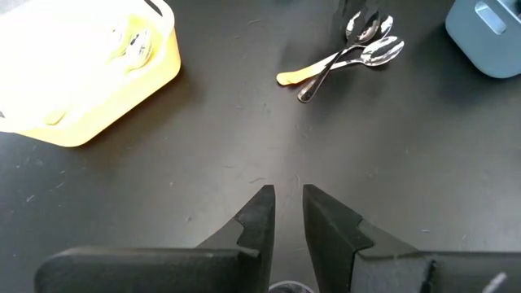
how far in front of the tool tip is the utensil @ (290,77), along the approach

around 248 mm

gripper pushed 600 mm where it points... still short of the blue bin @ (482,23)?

no

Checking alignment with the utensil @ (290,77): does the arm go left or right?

right

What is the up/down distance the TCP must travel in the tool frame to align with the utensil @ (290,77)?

up 27 mm

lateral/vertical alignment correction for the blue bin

right 249 mm, up 90 mm

